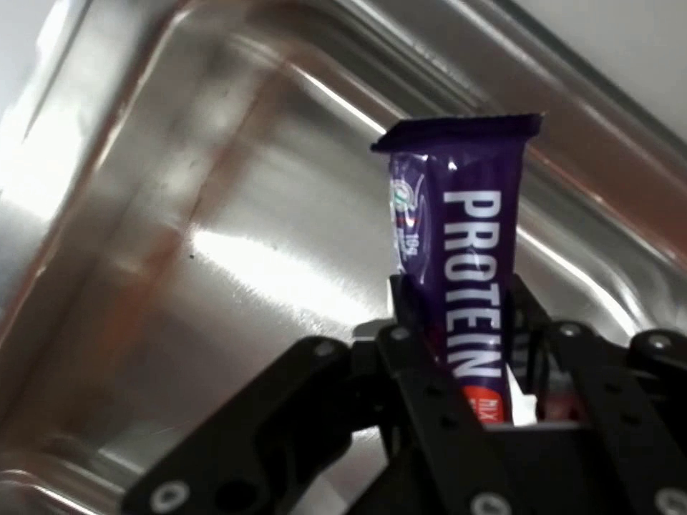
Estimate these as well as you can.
**farther from camera: point (448, 447) than point (60, 132)? Answer in JSON.**
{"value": false}

**Can you tell if point (666, 486) is more than 3.2 centimeters away from the camera? Answer in JSON.**
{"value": true}

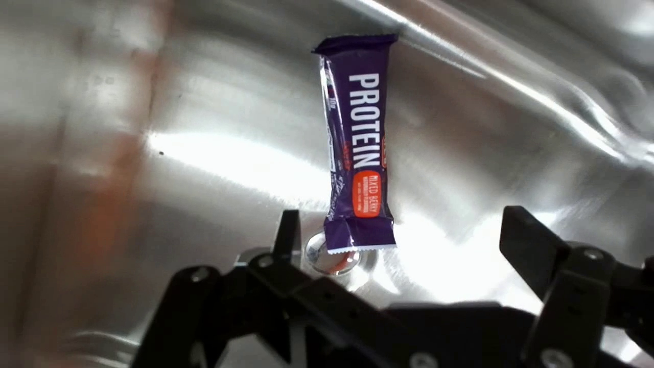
**farther from camera: point (199, 306) than point (244, 122)? Answer in JSON.**
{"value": false}

**Can you tell if point (512, 322) is more than 3.8 centimeters away from the camera? Answer in JSON.**
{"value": true}

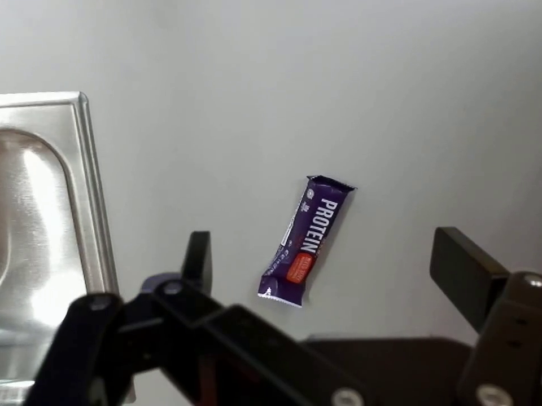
**farther from camera: point (285, 228) than point (58, 347)? Answer in JSON.**
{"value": true}

**Can you tell if point (469, 302) is more than 20 centimeters away from the camera? Answer in JSON.**
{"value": false}

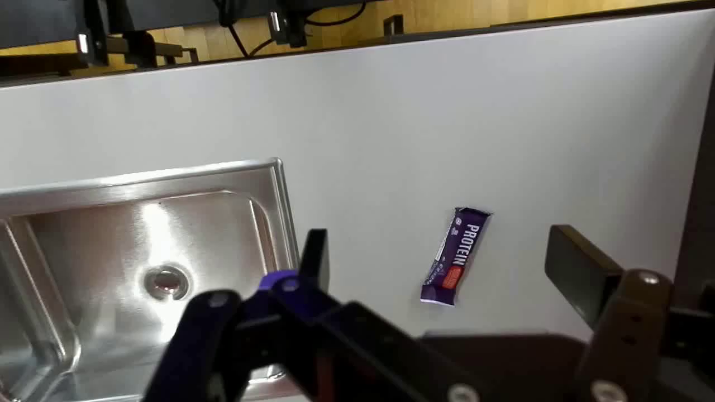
**Can you tell if point (463, 39) is more than 30 centimeters away from the camera? Answer in JSON.**
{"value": true}

